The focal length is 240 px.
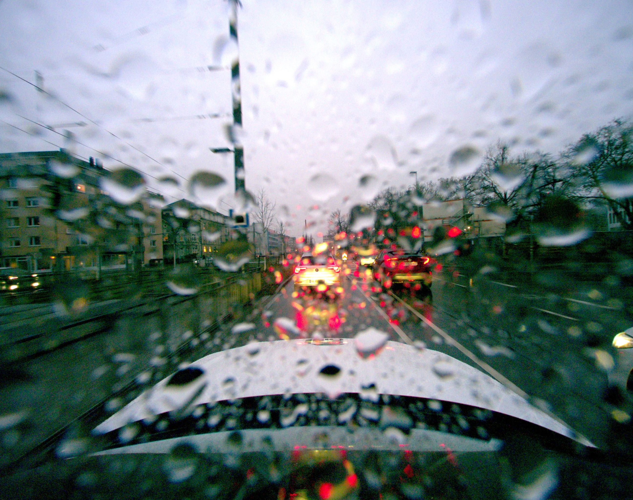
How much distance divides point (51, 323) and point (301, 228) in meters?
6.47

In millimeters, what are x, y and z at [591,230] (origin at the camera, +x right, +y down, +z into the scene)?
(21215, -1401, 18552)

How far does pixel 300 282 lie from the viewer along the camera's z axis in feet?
26.1

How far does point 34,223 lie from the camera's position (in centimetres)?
3368

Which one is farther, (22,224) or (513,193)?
(22,224)

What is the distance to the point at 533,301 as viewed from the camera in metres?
6.19

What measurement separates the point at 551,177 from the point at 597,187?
1111 inches

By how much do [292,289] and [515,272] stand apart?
73.3 ft

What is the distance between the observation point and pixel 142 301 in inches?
308

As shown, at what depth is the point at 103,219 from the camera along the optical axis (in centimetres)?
4040

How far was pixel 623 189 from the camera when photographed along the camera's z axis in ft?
114

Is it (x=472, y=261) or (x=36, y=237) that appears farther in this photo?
(x=36, y=237)

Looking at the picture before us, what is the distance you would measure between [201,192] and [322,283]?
4.56 meters

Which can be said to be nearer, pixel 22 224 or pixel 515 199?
pixel 515 199

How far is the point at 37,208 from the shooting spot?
1320 inches

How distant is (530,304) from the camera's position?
19.5ft

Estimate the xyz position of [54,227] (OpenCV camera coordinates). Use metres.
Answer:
(-37.61, -2.93, 33.40)

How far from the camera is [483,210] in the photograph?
47.1 meters

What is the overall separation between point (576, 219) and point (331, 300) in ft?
84.4

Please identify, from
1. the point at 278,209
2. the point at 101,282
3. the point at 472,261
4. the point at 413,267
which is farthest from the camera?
the point at 472,261

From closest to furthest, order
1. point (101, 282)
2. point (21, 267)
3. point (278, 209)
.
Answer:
1. point (278, 209)
2. point (101, 282)
3. point (21, 267)

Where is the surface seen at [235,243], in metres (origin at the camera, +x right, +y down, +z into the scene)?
(-14.59, -0.83, 40.50)

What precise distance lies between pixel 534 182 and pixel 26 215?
60.9 metres
